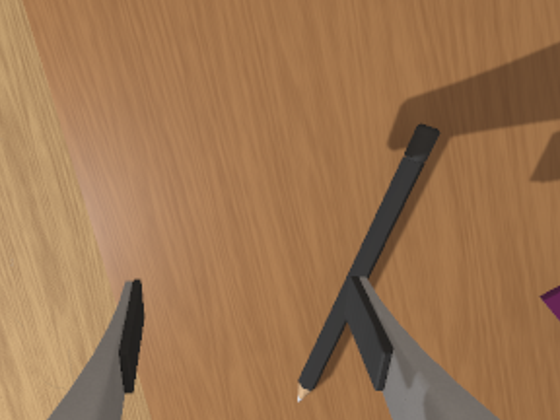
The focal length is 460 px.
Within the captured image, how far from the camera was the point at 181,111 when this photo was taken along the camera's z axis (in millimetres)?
190

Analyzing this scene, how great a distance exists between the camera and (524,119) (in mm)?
183

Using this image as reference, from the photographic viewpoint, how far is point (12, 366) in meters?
0.24

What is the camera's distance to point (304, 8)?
0.577ft

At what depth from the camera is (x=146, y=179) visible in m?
0.20

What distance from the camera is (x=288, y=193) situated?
0.649 ft

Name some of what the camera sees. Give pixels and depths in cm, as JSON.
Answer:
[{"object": "pencil", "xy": [370, 251], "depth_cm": 19.5}]

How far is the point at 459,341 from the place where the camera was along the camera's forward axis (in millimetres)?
212
